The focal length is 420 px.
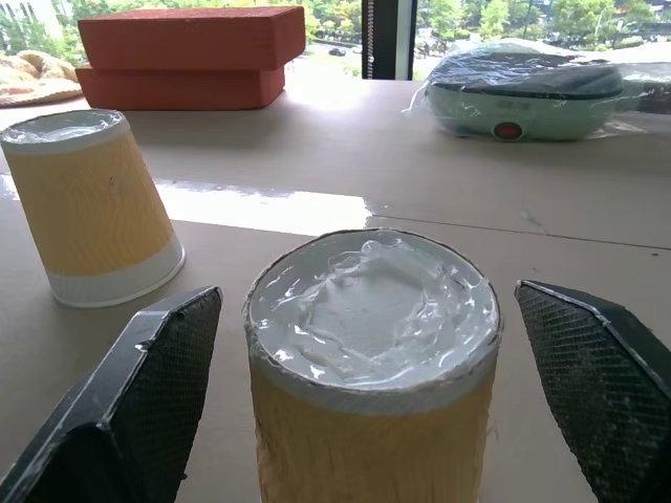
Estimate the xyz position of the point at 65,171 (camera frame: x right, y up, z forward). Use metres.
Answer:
(-0.116, 0.035, 0.180)

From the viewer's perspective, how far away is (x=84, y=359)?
0.177 metres

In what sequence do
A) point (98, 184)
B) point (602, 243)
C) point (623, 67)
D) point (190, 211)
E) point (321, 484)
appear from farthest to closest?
1. point (623, 67)
2. point (190, 211)
3. point (602, 243)
4. point (98, 184)
5. point (321, 484)

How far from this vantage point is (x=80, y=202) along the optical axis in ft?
0.613

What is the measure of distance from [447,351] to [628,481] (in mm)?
32

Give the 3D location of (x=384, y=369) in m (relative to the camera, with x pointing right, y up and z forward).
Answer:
(0.010, -0.021, 0.072)

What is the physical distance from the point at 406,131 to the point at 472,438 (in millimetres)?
367

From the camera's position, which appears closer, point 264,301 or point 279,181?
point 264,301

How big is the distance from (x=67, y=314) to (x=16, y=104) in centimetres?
52.5

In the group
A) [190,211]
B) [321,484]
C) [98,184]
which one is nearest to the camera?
[321,484]

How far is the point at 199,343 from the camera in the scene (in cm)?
8.9

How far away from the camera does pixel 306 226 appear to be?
0.855 ft

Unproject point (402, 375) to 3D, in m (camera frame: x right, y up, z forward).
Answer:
(0.012, -0.021, 0.071)

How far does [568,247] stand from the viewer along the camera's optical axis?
0.224m

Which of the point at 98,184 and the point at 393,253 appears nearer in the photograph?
the point at 393,253

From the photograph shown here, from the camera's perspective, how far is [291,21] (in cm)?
46.4

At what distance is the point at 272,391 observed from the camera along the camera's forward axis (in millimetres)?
74

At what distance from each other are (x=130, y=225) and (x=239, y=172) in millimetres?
146

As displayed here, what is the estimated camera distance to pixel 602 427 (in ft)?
0.226

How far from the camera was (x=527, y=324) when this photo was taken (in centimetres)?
9.8

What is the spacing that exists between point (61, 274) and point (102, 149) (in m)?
0.067

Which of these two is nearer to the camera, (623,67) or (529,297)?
(529,297)

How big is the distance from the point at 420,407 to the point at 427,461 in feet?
0.052
